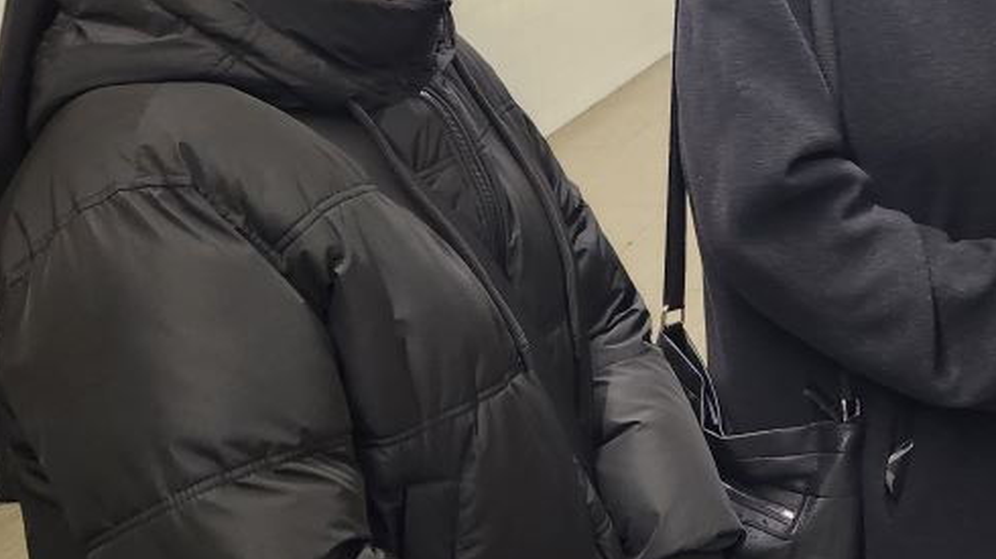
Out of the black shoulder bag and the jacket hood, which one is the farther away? The black shoulder bag.
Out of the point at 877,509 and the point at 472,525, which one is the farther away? The point at 877,509.
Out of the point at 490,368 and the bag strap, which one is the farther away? The bag strap.
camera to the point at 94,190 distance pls About 1072 mm.
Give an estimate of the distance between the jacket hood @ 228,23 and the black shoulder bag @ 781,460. About 584 mm.
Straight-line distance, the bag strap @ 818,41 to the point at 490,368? About 391 mm.
